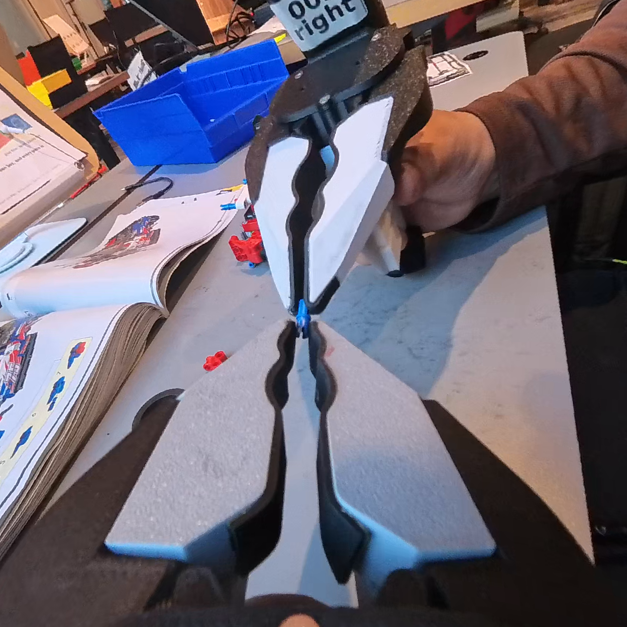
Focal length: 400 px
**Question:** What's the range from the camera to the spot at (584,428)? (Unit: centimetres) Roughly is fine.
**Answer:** around 26 cm

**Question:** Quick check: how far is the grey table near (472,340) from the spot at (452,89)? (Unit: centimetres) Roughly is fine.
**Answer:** around 47 cm

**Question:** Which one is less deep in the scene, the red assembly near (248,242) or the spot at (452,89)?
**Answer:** the red assembly near (248,242)

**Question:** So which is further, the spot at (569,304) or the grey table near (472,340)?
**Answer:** the spot at (569,304)

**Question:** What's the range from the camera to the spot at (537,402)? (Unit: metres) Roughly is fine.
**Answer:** around 0.19 m

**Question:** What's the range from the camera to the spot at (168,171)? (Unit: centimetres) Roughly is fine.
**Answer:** around 71 cm

